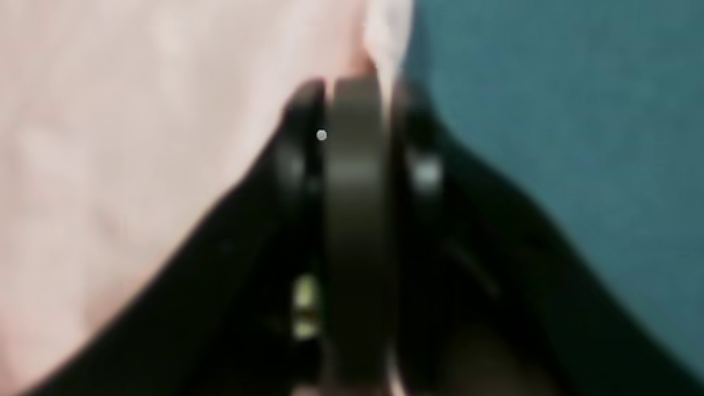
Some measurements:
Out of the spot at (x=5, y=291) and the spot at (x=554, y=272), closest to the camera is the spot at (x=554, y=272).
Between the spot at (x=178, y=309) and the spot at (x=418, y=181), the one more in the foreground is the spot at (x=178, y=309).
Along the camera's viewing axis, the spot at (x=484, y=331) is 8.4 cm out.
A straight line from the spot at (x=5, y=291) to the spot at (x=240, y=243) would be 11.4 cm long.
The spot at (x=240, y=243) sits 8.4 cm from the camera.
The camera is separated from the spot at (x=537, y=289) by 7.4 cm.
